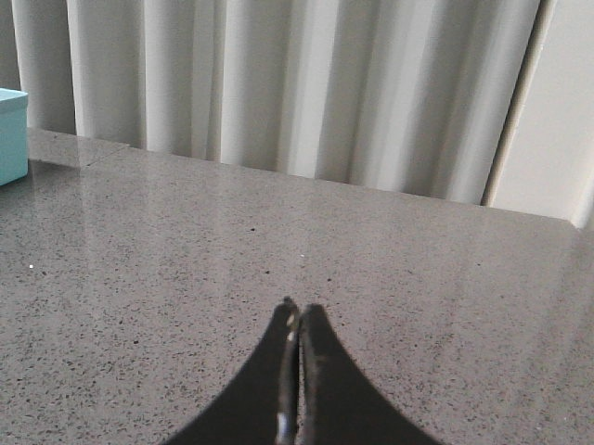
Query: Say whether the spot at [196, 395] is located less than 8 inches from the camera that shot this.
Result: No.
Query: Is the distance from the camera to the spot at [32, 381] greater than the distance to the spot at [303, 294]?
Result: No.
Query: Is the spot at [572, 306] farther from the camera than the spot at [423, 363]?
Result: Yes.
Query: Give me the depth of the spot at [189, 235]. A rough figure will do.
Result: 19 inches.
Query: What's the 3D distance the spot at [278, 223] to the spot at [572, 306]? A rough figure will do.
Result: 12 inches.
Query: Estimate the true distance between the spot at [303, 294] and the spot at [196, 395]. A rough figure will do.
Result: 6 inches.
